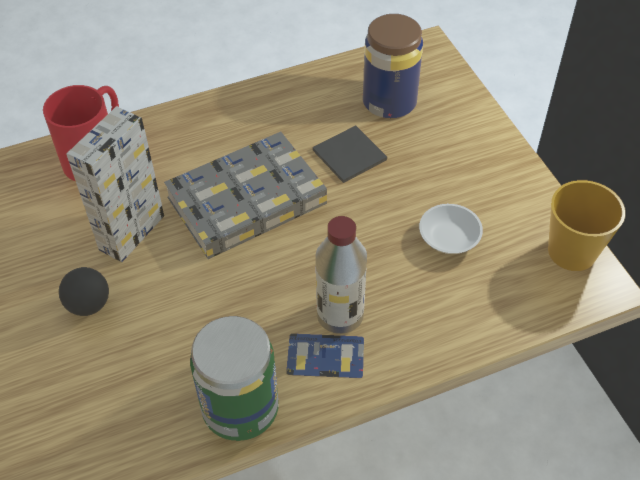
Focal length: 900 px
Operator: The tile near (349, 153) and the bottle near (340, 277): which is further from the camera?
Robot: the tile
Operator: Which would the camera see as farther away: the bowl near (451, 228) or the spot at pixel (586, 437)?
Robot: the spot at pixel (586, 437)
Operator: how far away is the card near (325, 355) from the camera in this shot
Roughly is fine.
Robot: 1.02m
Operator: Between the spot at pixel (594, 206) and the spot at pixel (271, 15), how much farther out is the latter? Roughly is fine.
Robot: 1.44m
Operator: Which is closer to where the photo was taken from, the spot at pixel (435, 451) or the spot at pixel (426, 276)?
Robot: the spot at pixel (426, 276)
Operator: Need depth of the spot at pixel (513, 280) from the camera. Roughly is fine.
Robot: 1.09m
